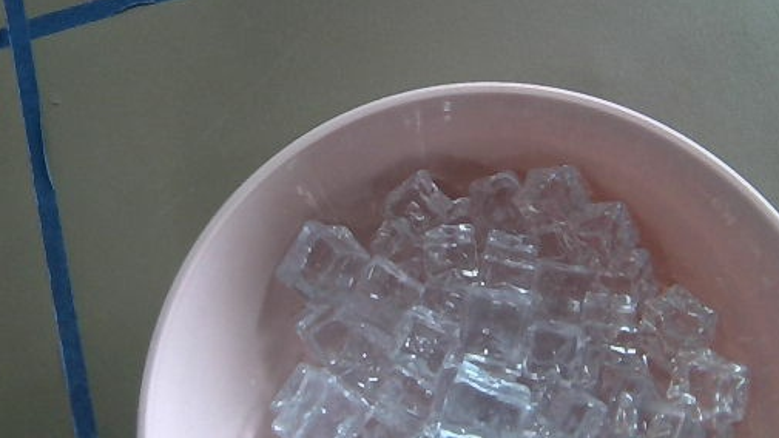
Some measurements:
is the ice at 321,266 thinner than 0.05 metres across yes
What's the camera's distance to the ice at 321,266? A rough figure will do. approximately 0.26 metres
